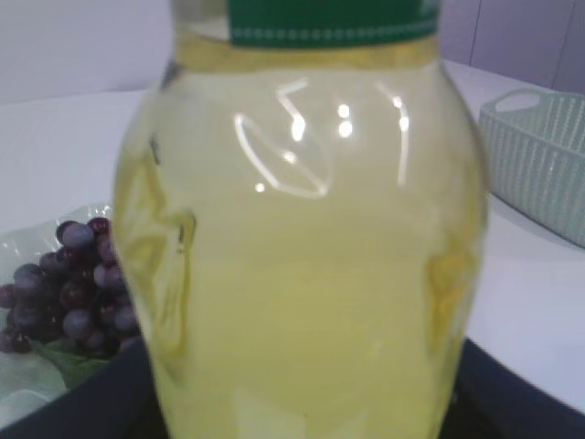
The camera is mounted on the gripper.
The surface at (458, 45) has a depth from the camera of 47 inches.
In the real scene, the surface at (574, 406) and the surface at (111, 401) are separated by 12 inches, point to point.
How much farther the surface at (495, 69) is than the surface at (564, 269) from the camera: 34 inches.
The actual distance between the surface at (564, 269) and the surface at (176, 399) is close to 16 inches.
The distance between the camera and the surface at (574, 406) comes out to 11 inches.
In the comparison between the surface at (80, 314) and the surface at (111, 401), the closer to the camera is the surface at (111, 401).
